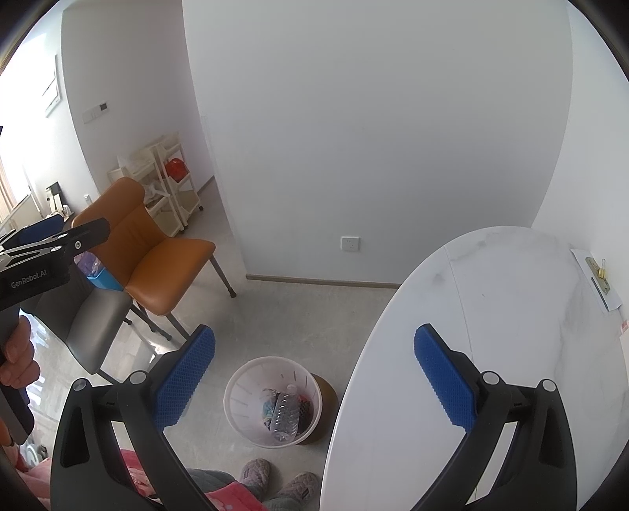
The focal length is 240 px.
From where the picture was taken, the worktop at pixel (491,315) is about 0.400 m away.
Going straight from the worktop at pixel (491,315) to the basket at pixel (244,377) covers 0.643 m.
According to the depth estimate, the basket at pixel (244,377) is 0.604 m from the camera.
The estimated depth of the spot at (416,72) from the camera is 0.605 m.
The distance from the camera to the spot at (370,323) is 1.255 m.
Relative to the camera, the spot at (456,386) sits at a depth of 0.066 m.
